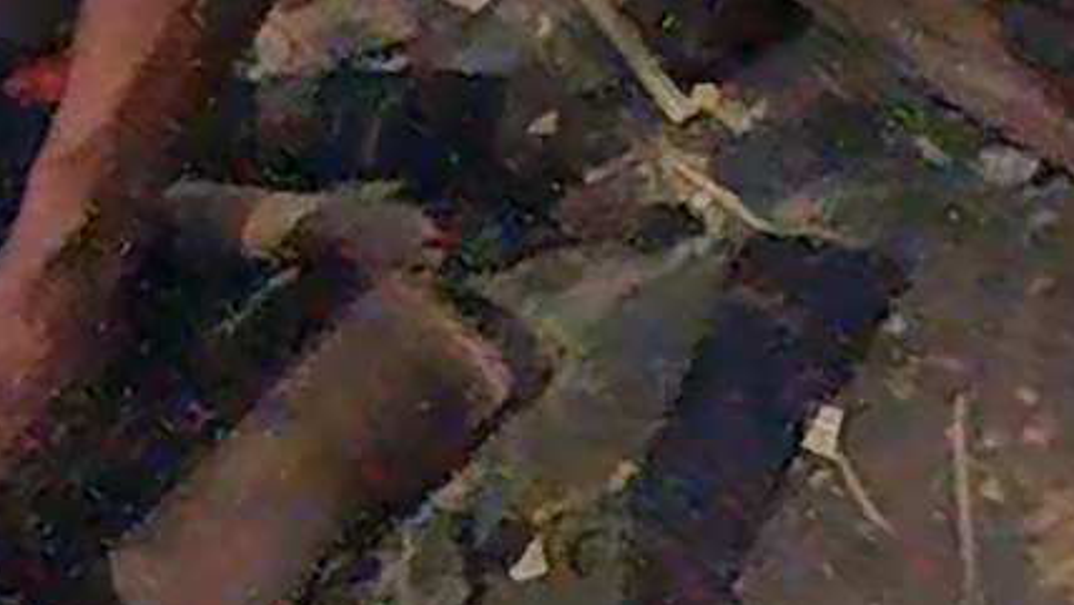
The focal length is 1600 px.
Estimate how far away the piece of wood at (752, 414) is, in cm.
61.0
